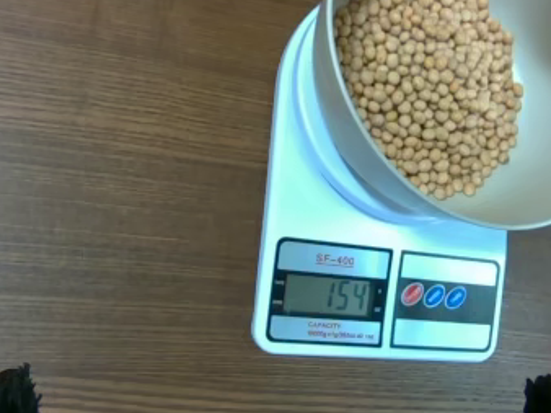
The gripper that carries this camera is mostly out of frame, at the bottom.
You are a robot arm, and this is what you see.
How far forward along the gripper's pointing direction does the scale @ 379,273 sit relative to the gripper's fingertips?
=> That'd be 0.181 metres.
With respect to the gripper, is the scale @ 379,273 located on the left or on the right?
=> Going by the photo, right.
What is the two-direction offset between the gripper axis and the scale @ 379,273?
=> It's 0.046 metres to the right and 0.088 metres down in the gripper's frame.
